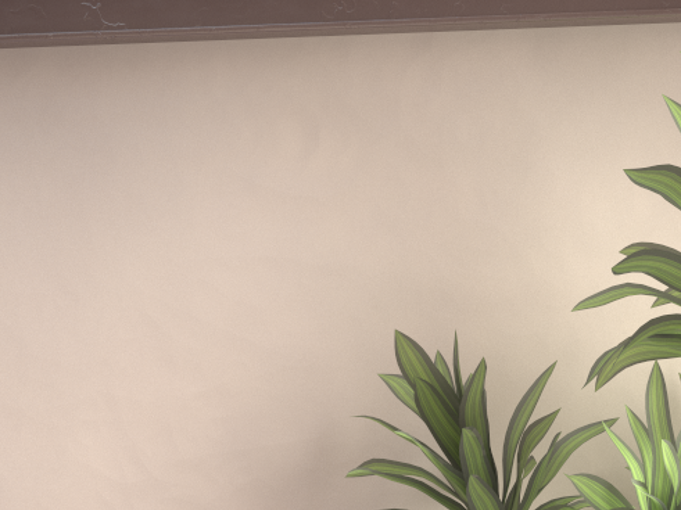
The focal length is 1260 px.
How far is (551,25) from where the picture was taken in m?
2.82

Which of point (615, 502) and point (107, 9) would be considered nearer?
point (615, 502)

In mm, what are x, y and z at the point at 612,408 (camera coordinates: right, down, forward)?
(587, 331, 2732)

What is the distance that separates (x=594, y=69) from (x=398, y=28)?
422 mm

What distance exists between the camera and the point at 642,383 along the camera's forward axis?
2.74m

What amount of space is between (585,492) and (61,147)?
1.41 meters

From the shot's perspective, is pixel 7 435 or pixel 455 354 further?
pixel 7 435

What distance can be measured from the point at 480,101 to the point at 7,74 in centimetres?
102

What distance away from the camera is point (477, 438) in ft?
7.41

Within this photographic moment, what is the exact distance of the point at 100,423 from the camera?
2.76 m

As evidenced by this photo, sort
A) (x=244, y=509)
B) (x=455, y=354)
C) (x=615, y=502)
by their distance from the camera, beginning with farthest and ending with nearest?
(x=244, y=509) > (x=455, y=354) > (x=615, y=502)

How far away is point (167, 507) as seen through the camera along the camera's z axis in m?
2.73

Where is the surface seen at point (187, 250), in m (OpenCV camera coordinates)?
(-0.33, -0.01, 2.79)

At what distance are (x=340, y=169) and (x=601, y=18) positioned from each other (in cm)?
61

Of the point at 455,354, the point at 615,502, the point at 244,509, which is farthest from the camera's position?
the point at 244,509

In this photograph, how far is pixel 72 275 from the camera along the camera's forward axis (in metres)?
2.79

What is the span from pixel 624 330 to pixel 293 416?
0.74 m

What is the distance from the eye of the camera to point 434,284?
9.10 ft

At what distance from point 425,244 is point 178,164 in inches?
22.2

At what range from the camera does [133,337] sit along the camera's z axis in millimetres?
2775

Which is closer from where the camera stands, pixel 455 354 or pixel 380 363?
pixel 455 354

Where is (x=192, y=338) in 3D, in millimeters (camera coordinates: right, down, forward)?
(-326, 183, 2772)

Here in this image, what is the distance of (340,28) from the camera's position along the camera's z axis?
9.16 ft
